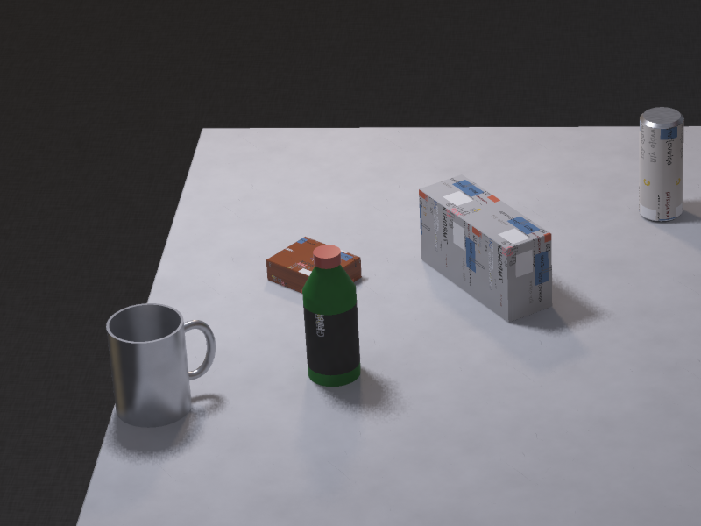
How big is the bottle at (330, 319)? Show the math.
True span ≈ 16.1 cm
Opposite edges: (326, 244), (335, 385)
Span in pixels = √((335 - 326)² + (385 - 244)²) = 141 px
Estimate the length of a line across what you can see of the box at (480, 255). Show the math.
True span ≈ 11.7 cm
Opposite edges: (459, 287), (512, 207)
Span in pixels = √((512 - 459)² + (287 - 207)²) = 96 px
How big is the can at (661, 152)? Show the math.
True span ≈ 14.1 cm
Opposite edges: (660, 222), (662, 107)
Span in pixels = √((662 - 660)² + (222 - 107)²) = 115 px
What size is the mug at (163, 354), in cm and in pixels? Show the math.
True span ≈ 13.1 cm
Opposite edges: (157, 303), (171, 423)
Span in pixels = √((171 - 157)² + (423 - 303)²) = 121 px
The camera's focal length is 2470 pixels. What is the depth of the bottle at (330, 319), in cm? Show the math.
Depth = focal length × true span / span in pixels = 2470 × 16.1 / 141 = 282.0 cm
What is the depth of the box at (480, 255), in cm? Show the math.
Depth = focal length × true span / span in pixels = 2470 × 11.7 / 96 = 301.0 cm
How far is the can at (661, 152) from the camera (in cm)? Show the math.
Depth = focal length × true span / span in pixels = 2470 × 14.1 / 115 = 302.8 cm
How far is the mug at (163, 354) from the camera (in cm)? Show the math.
Depth = focal length × true span / span in pixels = 2470 × 13.1 / 121 = 267.4 cm
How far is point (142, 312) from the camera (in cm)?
268.4
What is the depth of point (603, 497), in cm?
250.8
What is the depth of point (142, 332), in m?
2.696
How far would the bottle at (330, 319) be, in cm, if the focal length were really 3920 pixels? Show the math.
Depth = focal length × true span / span in pixels = 3920 × 16.1 / 141 = 447.6 cm
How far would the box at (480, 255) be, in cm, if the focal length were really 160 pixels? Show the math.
Depth = focal length × true span / span in pixels = 160 × 11.7 / 96 = 19.5 cm
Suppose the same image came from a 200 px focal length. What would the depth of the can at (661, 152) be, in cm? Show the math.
Depth = focal length × true span / span in pixels = 200 × 14.1 / 115 = 24.5 cm
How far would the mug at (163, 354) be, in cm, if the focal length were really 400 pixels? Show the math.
Depth = focal length × true span / span in pixels = 400 × 13.1 / 121 = 43.3 cm
